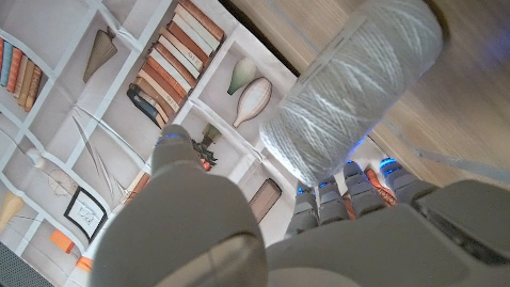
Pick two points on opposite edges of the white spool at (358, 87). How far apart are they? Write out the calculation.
True span ≈ 4.6 cm
Edge pixels: (320, 54), (385, 111)
Span in pixels = √((385 - 320)² + (111 - 54)²) = 86 px
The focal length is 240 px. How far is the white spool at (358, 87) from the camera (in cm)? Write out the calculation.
Depth = focal length · true span / span in pixels = 240 · 4.6 / 86 = 12.8 cm
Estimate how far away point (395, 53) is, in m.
0.12
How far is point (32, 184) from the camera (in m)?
0.63
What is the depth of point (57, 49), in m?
0.58
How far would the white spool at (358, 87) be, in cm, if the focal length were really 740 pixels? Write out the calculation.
Depth = focal length · true span / span in pixels = 740 · 4.6 / 86 = 39.6 cm
